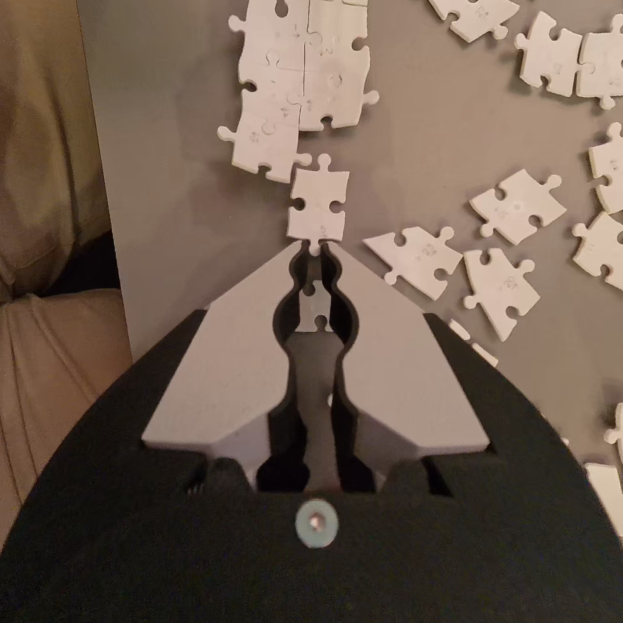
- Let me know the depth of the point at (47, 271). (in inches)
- 11.1 inches or so.
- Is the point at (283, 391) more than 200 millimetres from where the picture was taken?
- no
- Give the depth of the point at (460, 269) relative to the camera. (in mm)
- Estimated at 155 millimetres.
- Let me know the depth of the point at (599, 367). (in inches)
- Roughly 6.1 inches from the viewpoint.
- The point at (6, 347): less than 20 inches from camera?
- yes
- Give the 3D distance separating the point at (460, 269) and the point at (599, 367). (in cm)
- Looks like 7.3 centimetres.
